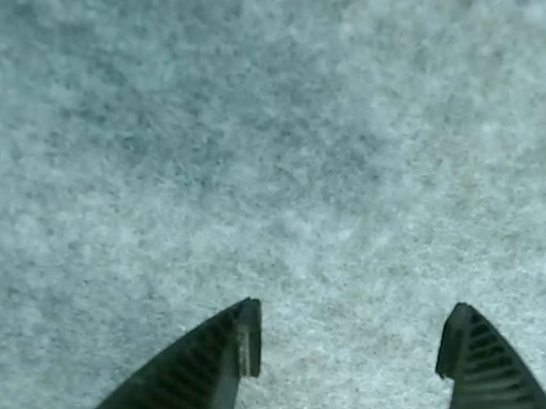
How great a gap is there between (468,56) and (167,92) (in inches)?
3.27

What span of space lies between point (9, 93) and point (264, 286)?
0.092 meters

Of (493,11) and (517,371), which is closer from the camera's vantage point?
(517,371)

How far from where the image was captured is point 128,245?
0.498 feet

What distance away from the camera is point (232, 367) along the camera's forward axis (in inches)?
4.19

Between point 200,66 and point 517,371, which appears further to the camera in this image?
point 200,66

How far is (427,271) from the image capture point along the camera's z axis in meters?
0.151

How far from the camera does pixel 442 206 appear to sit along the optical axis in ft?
0.475

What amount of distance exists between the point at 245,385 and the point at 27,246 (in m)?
0.083

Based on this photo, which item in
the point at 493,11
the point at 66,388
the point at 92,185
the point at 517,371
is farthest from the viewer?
the point at 66,388

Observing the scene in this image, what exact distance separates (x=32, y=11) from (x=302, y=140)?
0.260 ft

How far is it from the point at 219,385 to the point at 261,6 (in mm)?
95

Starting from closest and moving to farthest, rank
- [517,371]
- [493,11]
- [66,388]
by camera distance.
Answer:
1. [517,371]
2. [493,11]
3. [66,388]

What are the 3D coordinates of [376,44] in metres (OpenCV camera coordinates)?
(0.028, -0.043, 0.131)

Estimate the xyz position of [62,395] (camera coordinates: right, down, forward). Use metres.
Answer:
(-0.072, 0.066, 0.168)

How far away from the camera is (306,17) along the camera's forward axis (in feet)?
0.428

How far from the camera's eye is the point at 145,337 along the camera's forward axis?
161 millimetres

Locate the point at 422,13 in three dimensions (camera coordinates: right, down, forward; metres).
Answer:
(0.039, -0.050, 0.128)

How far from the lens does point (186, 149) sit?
0.143 m

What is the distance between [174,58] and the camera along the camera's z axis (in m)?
0.135

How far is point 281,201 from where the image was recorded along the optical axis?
14.6 cm

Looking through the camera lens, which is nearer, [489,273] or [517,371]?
[517,371]
